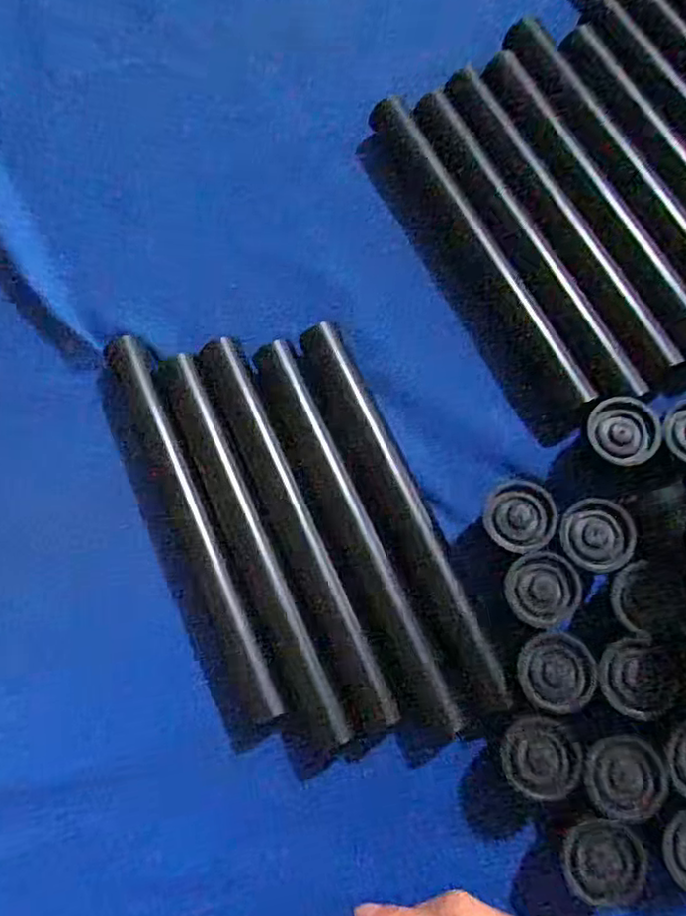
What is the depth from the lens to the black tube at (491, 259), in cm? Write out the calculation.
Edge pixels: (378, 105), (581, 406)
Actual size across the line of sight ≈ 21.0 cm
Apparent size = sqrt((581 - 378)^2 + (406 - 105)^2) = 363 px
Focal length ≈ 650 px
Distance from the camera = focal length * actual size / apparent size = 650 * 21.0 / 363 = 37.6 cm
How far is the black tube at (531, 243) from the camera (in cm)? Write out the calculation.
Edge pixels: (424, 100), (627, 392)
Actual size across the line of sight ≈ 20.3 cm
Apparent size = sqrt((627 - 424)^2 + (392 - 100)^2) = 356 px
Distance from the camera = focal length * actual size / apparent size = 650 * 20.3 / 356 = 37.1 cm
